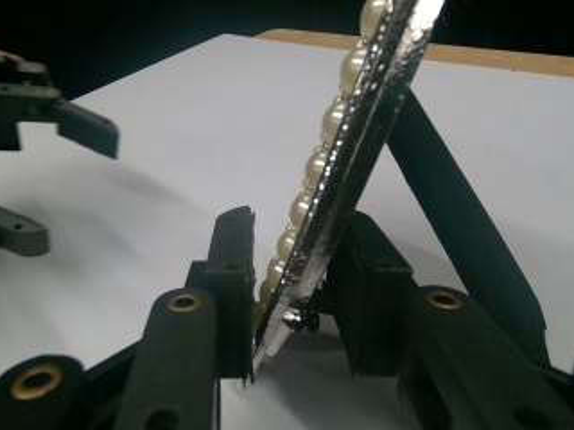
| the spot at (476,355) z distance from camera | 6 centimetres |
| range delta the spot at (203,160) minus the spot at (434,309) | 24 centimetres |
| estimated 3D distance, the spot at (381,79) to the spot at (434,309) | 4 centimetres |
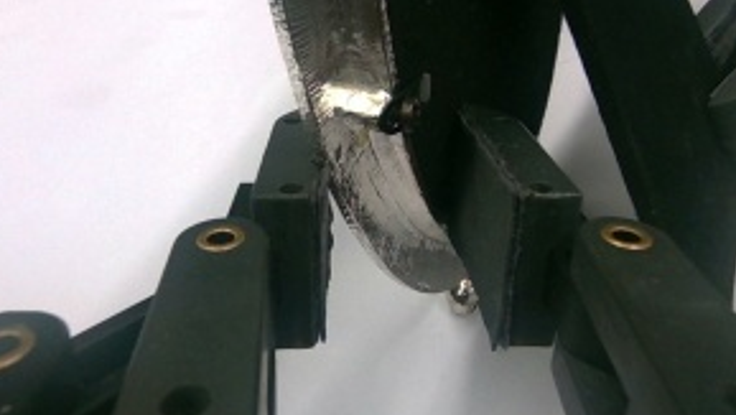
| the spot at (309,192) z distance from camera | 8 centimetres |
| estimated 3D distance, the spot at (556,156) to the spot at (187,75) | 16 centimetres |
